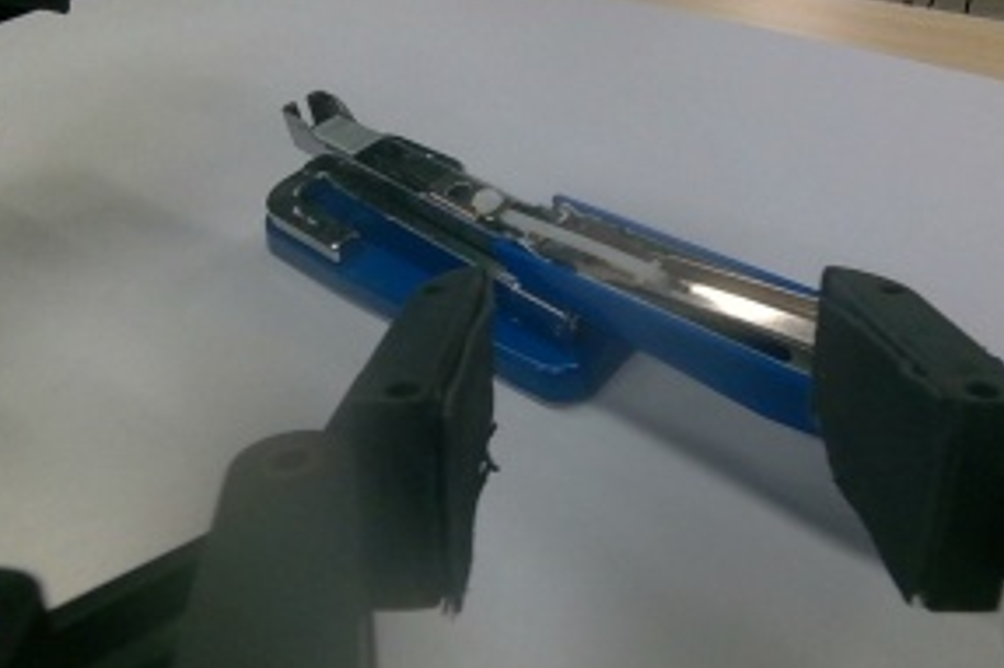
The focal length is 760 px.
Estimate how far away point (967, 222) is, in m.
0.224
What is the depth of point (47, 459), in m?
0.191
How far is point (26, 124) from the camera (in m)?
0.340
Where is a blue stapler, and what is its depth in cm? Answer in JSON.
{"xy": [383, 218], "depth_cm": 21.7}
